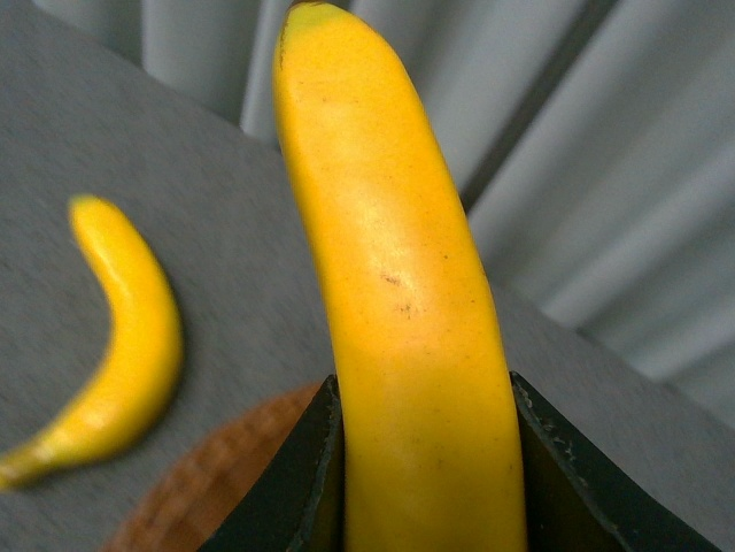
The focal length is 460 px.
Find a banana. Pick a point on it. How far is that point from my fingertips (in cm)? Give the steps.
Where the fingertips would meet: at (404, 384), depth ~ 10.0 cm
Banana: at (434, 468), depth ~ 7.3 cm
Ahead = object depth - fingertip depth = 7.3 - 10.0 = -2.7 cm
Right of the fingertips ~ 0.3 cm
Down from the fingertips ~ 0.7 cm
Straight-line distance = sqrt(ahead**2 + right**2 + down**2) = sqrt((-2.7)**2 + 0.3**2 + 0.7**2) = 2.8 cm
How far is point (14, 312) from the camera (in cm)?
28.4
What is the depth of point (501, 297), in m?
0.459
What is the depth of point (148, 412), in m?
0.249
